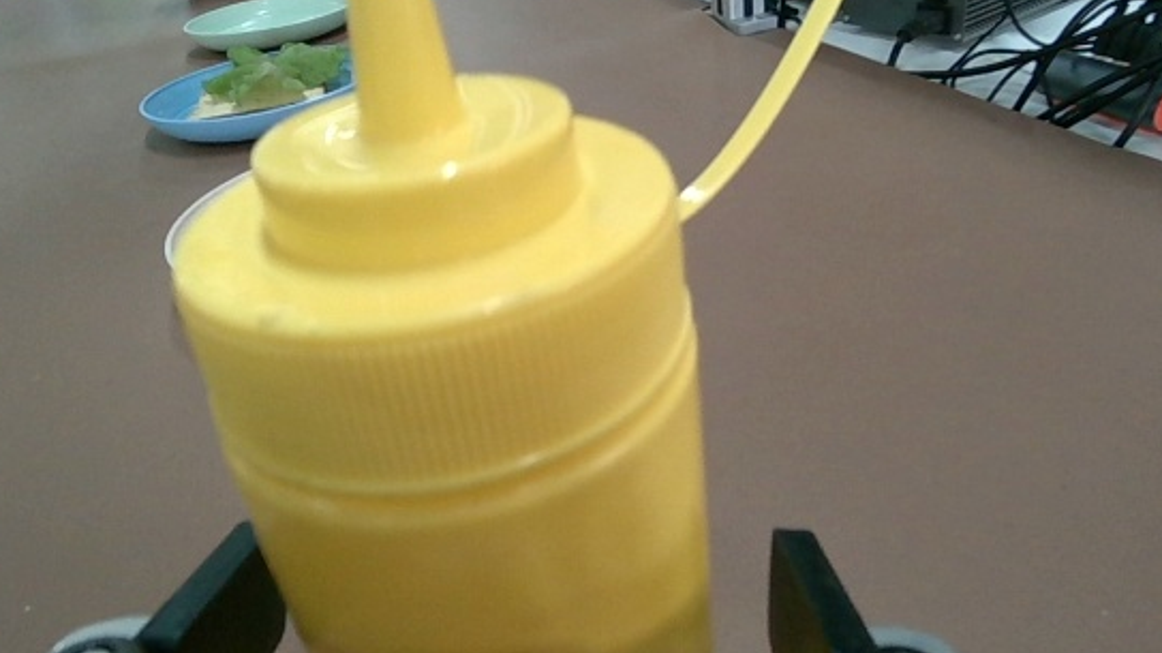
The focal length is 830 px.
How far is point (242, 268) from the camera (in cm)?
8.8
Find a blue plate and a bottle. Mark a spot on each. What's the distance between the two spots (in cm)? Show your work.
Blue plate: at (167, 108), depth ≈ 68.1 cm
Bottle: at (435, 305), depth ≈ 8.1 cm
Offset in the image plane ≈ 35.4 cm
Depth offset = 68.1 − 8.1 = 60.0 cm
Distance = √(offset in the image plane² + depth offset²) = √(35.4² + 60.0²) = 69.7 cm
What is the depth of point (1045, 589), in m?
0.226
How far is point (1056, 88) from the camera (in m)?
0.541
